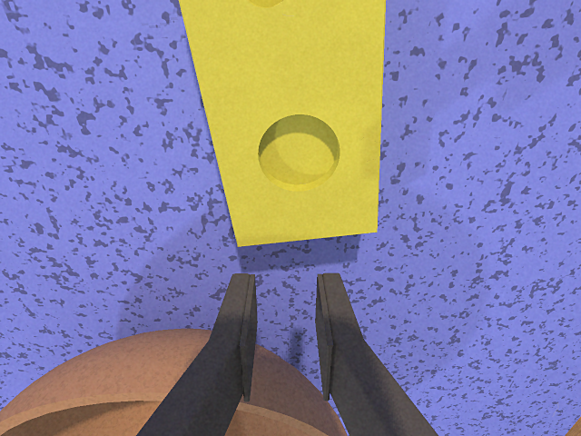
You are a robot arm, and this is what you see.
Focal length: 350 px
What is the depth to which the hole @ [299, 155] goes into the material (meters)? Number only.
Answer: 0.005
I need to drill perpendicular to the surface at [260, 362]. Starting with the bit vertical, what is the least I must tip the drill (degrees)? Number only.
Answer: 63
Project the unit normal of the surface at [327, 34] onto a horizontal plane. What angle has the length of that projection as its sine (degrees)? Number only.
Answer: 0
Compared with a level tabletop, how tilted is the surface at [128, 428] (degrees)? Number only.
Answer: 42
